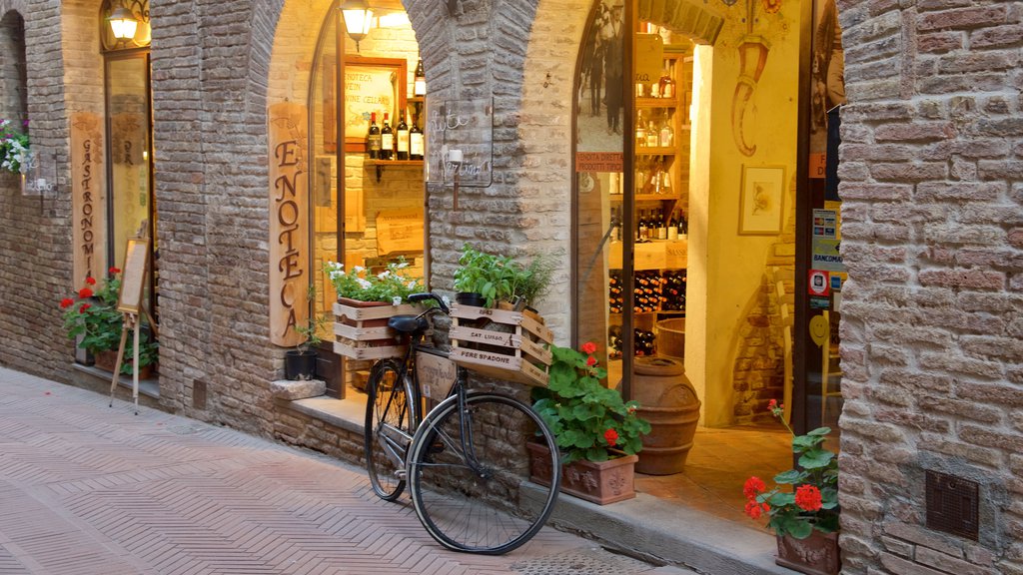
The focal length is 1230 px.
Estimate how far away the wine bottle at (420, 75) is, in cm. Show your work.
Opposite edges: (419, 59), (419, 96)
True size ≈ 27.6 cm
Size in pixels = 96 − 59 = 37 px
Depth = focal length × true size / size in pixels = 1230 × 27.6 / 37 = 917.5 cm
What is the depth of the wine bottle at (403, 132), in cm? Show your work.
Opposite edges: (403, 110), (403, 159)
True size ≈ 36.7 cm
Size in pixels = 159 − 110 = 49 px
Depth = focal length × true size / size in pixels = 1230 × 36.7 / 49 = 921.2 cm
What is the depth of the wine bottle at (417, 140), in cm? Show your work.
Opposite edges: (416, 115), (417, 159)
True size ≈ 32.9 cm
Size in pixels = √((417 − 416)² + (159 − 115)²) = 44 px
Depth = focal length × true size / size in pixels = 1230 × 32.9 / 44 = 919.7 cm
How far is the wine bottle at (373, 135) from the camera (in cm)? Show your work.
Opposite edges: (374, 112), (374, 159)
True size ≈ 34.4 cm
Size in pixels = 159 − 112 = 47 px
Depth = focal length × true size / size in pixels = 1230 × 34.4 / 47 = 900.3 cm
